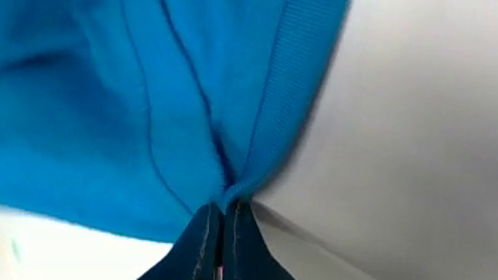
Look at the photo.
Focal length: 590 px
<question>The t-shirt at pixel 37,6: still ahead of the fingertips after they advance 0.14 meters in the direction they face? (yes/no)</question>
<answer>No.</answer>
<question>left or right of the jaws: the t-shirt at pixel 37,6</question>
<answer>Left.</answer>
